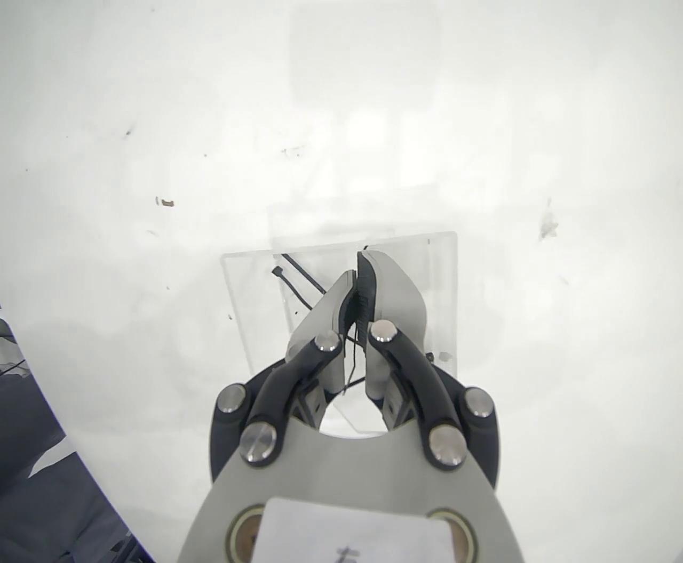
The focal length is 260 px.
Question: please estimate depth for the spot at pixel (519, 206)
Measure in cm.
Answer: The depth is 12.2 cm.

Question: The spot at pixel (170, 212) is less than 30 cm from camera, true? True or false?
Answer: true

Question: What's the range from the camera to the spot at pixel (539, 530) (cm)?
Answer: The spot at pixel (539, 530) sits about 18.3 cm away.

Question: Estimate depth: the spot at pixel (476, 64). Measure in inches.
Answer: Depth: 4.2 in.

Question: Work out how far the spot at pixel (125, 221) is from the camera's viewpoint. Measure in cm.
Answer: Estimated at 14.3 cm.

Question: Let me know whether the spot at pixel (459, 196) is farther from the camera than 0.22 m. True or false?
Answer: false

